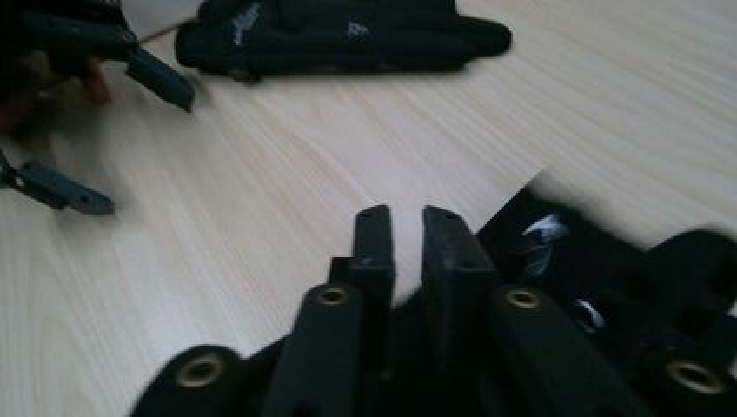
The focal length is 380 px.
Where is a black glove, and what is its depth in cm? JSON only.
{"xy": [252, 39], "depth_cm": 24.5}
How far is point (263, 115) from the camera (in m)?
0.240
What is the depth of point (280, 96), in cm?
24.7
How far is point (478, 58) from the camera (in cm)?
24.4
